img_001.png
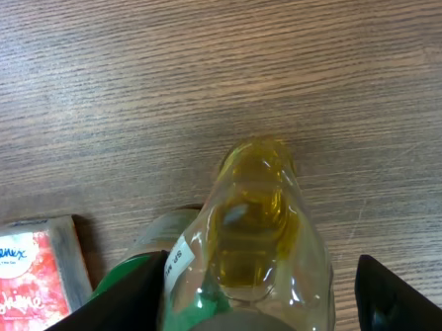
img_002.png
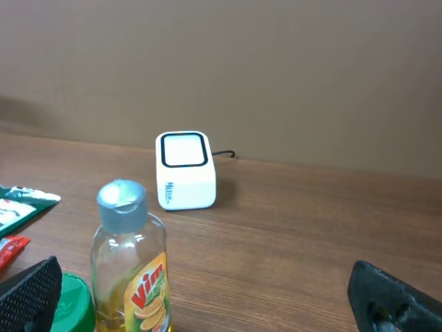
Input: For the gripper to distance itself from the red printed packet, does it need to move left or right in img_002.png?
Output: right
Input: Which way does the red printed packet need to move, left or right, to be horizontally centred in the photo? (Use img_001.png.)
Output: right
